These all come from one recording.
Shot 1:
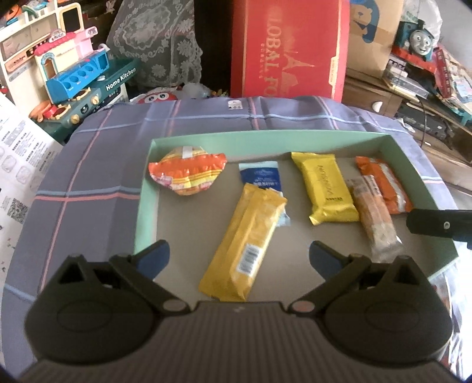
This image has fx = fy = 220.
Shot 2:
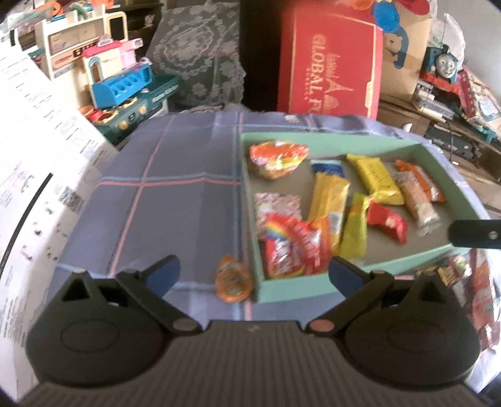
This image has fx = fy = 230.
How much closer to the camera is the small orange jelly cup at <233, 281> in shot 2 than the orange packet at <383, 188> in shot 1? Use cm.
4.3 cm
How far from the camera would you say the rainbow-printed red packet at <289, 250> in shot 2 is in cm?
around 24.8 cm
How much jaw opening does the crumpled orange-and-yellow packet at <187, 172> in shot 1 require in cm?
around 7.3 cm
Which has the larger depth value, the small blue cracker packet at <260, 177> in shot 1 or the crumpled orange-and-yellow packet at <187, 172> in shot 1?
the small blue cracker packet
